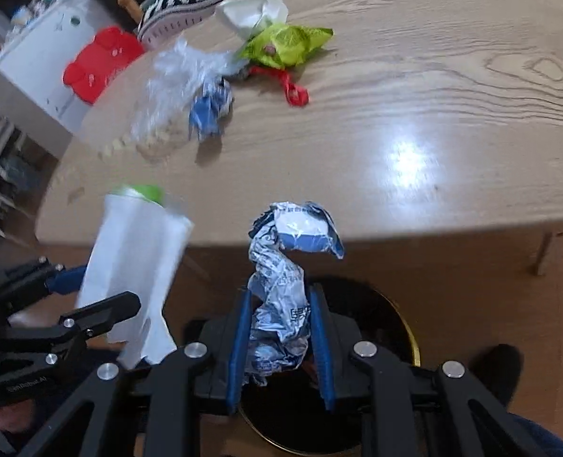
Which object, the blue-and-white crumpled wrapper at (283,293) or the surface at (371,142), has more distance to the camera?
surface at (371,142)
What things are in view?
A wooden table, several crumpled wrappers, a dark round container with a yellowish rim, black grippers with blue parts, a white item held at the left, and a red object at the upper left.
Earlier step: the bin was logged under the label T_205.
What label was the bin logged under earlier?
T_205
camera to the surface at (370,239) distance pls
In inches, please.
6.8
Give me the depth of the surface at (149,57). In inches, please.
21.6
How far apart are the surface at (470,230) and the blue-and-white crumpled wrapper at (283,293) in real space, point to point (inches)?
4.7
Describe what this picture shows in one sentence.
A black and blue gripper holds a crumpled silvery-blue wrapper above a dark round container beside a shiny wooden table with more crumpled wrappers on it.
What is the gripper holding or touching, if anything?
It is holding a crumpled silver, white and blue wrapper.
